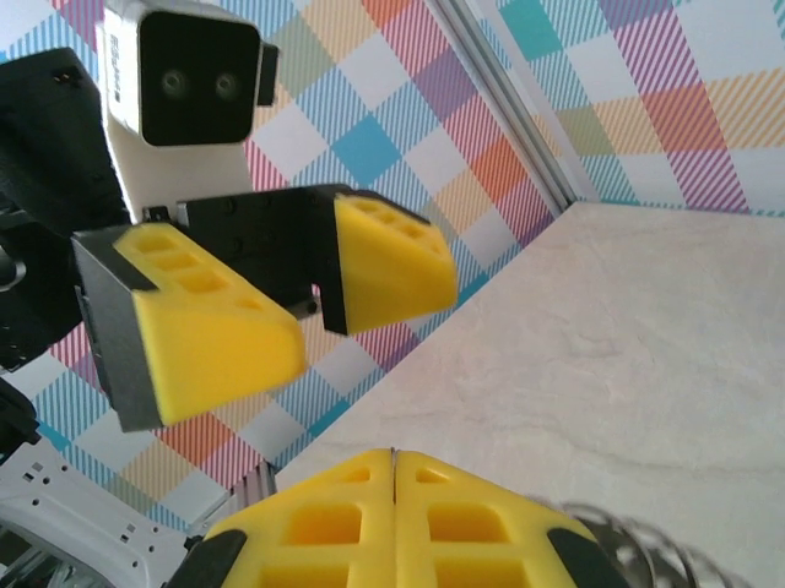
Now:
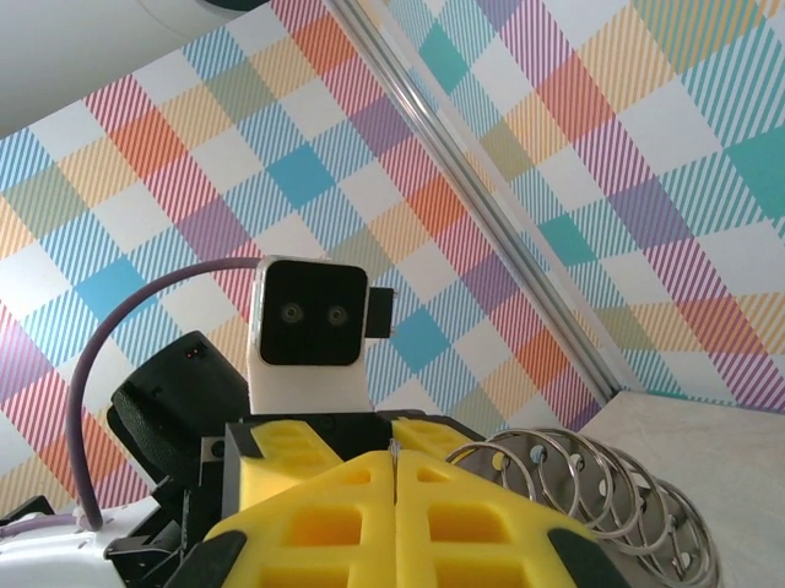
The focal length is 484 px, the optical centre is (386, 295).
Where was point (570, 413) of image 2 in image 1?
[524, 226]
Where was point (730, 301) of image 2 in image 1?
[699, 90]
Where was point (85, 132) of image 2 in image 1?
out of view
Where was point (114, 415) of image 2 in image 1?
moved
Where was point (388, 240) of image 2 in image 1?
[326, 33]
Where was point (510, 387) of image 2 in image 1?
[464, 201]
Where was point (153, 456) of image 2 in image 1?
moved
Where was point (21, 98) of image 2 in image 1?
out of view
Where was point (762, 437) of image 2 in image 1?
[704, 236]
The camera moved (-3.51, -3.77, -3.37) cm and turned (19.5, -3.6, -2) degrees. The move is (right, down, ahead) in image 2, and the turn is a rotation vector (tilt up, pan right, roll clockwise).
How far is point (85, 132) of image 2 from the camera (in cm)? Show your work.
Same point in image 1: out of view, so can't triangulate
Estimated depth ≈ 74.7 cm
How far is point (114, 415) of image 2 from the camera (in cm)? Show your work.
Same point in image 1: it moved, so can't triangulate
Estimated depth ≈ 24.5 cm
